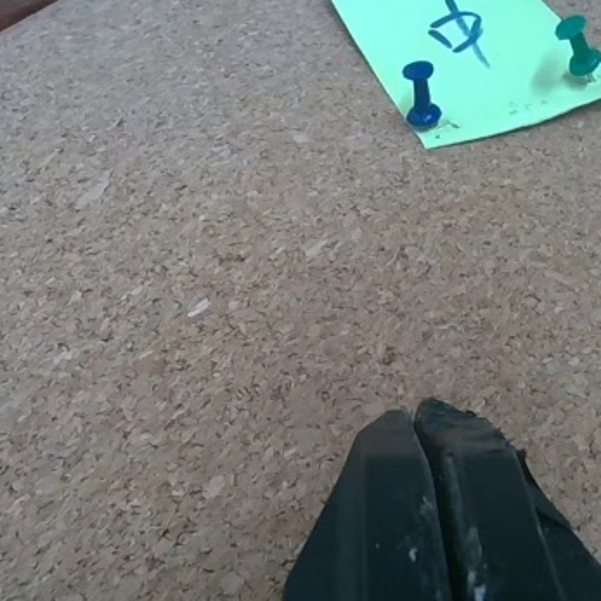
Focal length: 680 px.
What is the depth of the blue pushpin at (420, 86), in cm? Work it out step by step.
Physical span ~ 1.4 cm
Opposite edges: (418, 61), (425, 128)
Span in the image = sqrt((425 - 418)**2 + (128 - 61)**2) = 67 px
Distance from the camera = focal length * physical span / span in the image = 680 * 1.4 / 67 = 14.2 cm
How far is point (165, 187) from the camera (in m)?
0.14
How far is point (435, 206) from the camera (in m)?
0.14
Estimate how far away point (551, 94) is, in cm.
16.5
